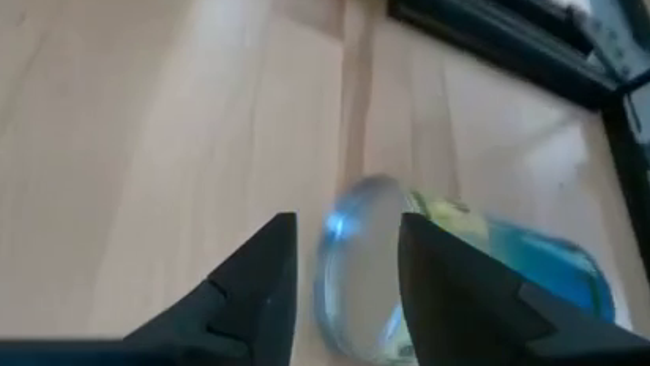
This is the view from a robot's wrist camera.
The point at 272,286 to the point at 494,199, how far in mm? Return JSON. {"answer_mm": 244}
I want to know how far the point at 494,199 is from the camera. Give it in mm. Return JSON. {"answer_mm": 295}
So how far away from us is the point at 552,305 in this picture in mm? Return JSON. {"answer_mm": 71}
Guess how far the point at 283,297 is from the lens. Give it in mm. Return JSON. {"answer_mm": 82}
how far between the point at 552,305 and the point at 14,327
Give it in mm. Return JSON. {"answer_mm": 154}
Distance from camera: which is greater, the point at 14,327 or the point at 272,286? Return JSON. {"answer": "point at 14,327"}
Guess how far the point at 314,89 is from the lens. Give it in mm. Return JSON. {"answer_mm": 260}
